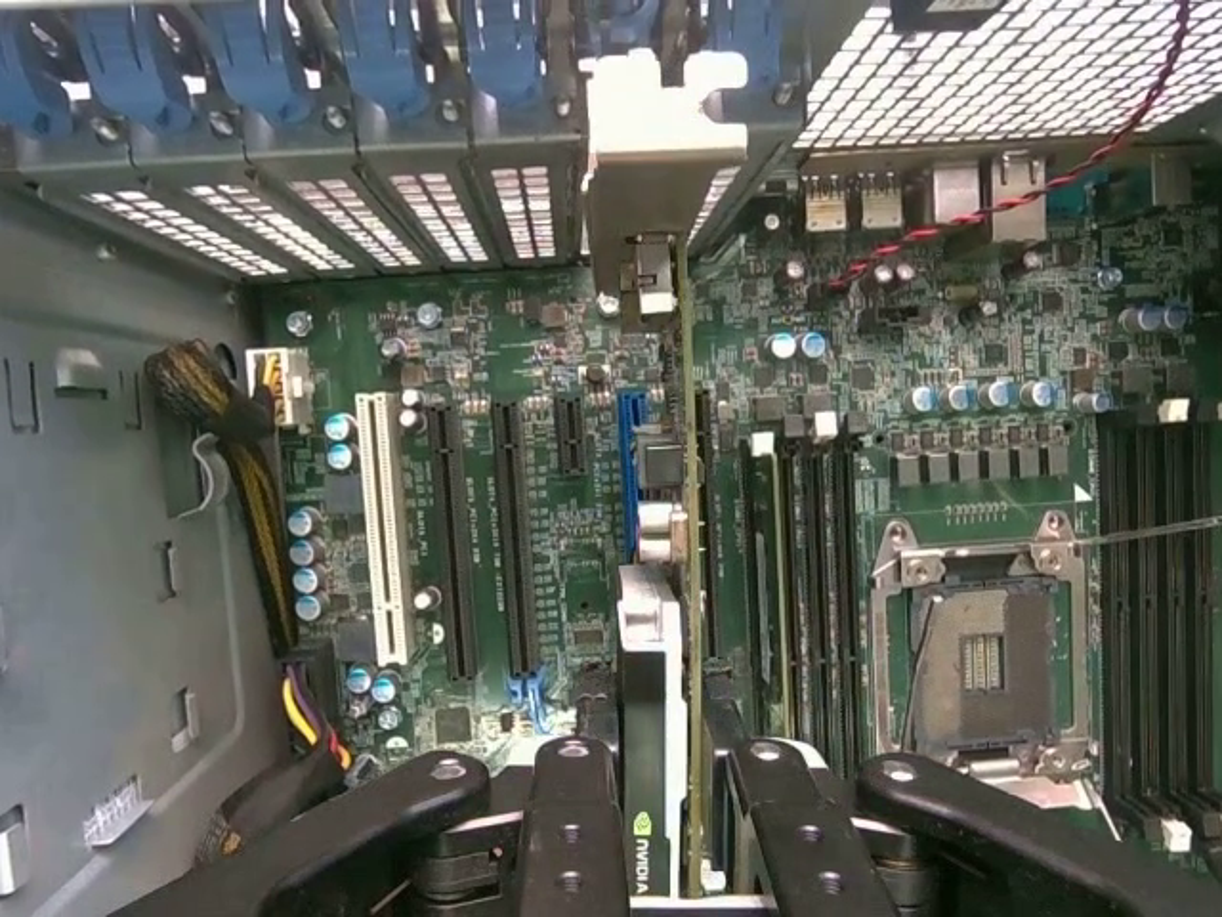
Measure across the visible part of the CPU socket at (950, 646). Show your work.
Real span ≈ 7.7 cm
Endpoints: (871, 648), (1085, 644)
Apparent span = √((1085 - 871)² + (648 - 644)²) = 214 px
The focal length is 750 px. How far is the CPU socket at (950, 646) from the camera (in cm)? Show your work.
Distance from the camera = focal length × real span / apparent span = 750 × 7.7 / 214 = 27.0 cm
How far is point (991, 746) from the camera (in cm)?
25.9
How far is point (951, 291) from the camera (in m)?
0.250
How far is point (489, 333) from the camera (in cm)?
24.6
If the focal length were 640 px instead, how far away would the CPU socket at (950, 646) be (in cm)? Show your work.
Distance from the camera = focal length × real span / apparent span = 640 × 7.7 / 214 = 23.0 cm
